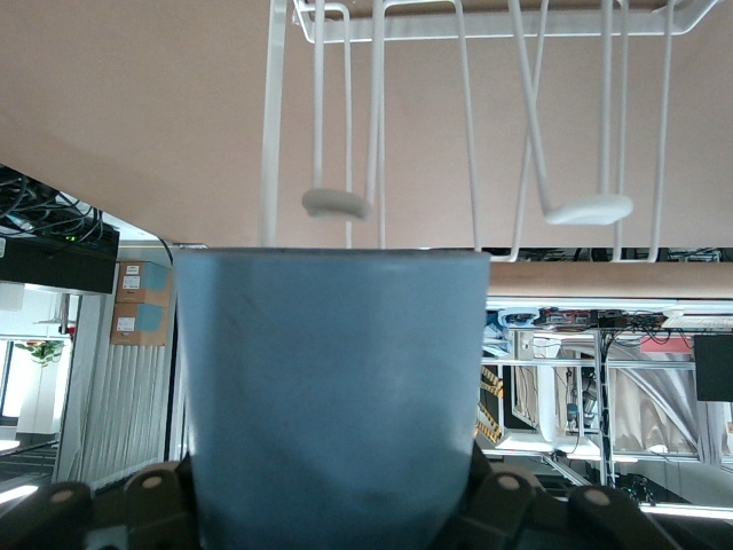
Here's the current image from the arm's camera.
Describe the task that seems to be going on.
The gripper seems to be moving a blue cup to or from a white wire rack.
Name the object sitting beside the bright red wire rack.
The wire rack is white, not red; a blue cup is next to it.
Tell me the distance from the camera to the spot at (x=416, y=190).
approx. 563 mm
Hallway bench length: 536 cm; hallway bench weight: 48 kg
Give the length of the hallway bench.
536 cm
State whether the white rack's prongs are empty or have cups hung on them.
The prongs that can be seen are empty, with no cups hung on them.
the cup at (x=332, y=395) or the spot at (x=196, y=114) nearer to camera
the cup at (x=332, y=395)
